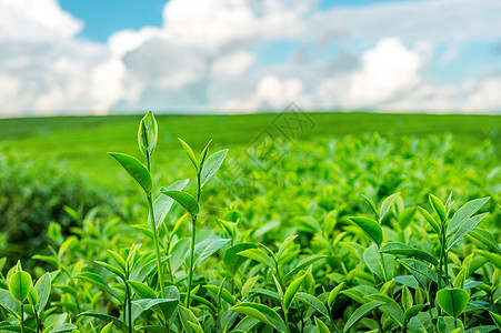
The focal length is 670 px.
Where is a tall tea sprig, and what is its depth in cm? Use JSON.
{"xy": [146, 178], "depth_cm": 59.4}
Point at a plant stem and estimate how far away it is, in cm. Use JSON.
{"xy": [192, 240], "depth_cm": 60.7}
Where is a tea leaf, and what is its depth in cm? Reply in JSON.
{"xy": [408, 252], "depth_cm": 59.0}
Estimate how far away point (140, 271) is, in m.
0.664
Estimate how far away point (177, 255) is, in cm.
70.0
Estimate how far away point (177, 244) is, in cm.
70.4
